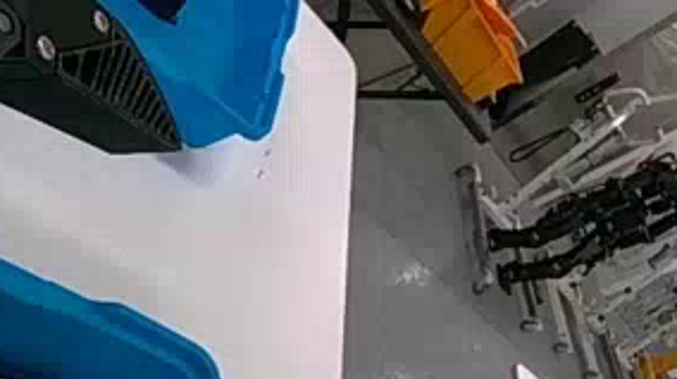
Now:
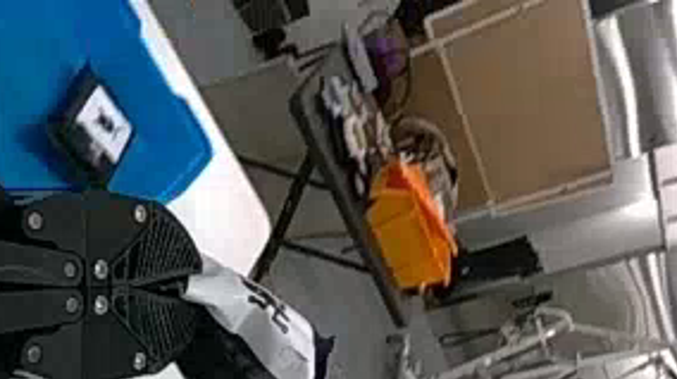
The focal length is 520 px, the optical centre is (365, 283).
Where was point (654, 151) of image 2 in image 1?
out of view
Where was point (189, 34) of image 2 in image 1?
out of view
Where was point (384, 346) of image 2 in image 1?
[456, 181]
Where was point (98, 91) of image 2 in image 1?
out of view
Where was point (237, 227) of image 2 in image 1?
[329, 67]
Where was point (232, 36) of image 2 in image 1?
out of view
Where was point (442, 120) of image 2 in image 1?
out of view
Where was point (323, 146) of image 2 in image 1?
out of view
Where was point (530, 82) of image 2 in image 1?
out of view
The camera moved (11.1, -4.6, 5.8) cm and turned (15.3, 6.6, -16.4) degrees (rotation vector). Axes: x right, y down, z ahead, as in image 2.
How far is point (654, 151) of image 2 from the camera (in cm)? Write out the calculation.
In image 1: out of view, so can't triangulate
Estimated depth ~ 384.0 cm
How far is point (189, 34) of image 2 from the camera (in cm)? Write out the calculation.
In image 1: out of view, so can't triangulate
Estimated depth ~ 241.5 cm
